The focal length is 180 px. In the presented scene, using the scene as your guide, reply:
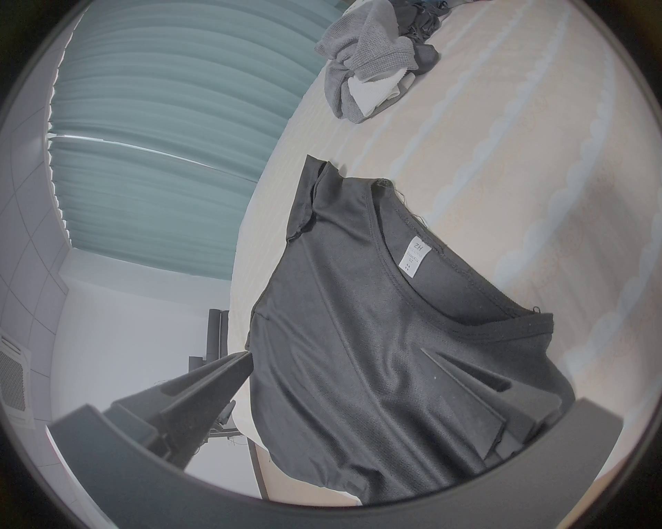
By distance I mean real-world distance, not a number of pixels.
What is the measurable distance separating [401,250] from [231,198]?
5.834 ft

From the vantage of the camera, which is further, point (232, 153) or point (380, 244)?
point (232, 153)

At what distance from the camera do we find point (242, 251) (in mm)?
942

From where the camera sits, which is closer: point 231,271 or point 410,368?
point 410,368

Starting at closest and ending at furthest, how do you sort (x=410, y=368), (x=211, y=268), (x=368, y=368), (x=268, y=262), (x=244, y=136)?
(x=410, y=368)
(x=368, y=368)
(x=268, y=262)
(x=244, y=136)
(x=211, y=268)

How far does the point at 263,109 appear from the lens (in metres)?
0.991

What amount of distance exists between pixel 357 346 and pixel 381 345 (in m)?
0.026

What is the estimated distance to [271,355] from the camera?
1.131 ft

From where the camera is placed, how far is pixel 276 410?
0.963ft

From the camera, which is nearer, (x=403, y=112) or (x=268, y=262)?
(x=403, y=112)

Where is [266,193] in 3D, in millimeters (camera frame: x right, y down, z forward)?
(-286, -320, 744)

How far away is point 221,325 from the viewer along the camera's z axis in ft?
6.692

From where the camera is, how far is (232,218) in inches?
65.52

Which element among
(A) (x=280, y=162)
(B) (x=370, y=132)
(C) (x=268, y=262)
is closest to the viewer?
(B) (x=370, y=132)

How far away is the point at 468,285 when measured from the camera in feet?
0.349

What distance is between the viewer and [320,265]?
0.823 feet

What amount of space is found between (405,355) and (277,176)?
712 millimetres

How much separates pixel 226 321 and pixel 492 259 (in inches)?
102.38

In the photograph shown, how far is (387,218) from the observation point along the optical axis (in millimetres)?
176

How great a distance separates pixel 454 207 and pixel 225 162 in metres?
1.667

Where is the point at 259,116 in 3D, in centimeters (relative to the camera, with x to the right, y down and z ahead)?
(-52.1, -108.9, 102.4)

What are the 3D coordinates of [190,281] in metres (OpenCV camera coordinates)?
(-1.917, 0.222, 2.061)

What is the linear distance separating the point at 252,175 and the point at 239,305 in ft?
3.912
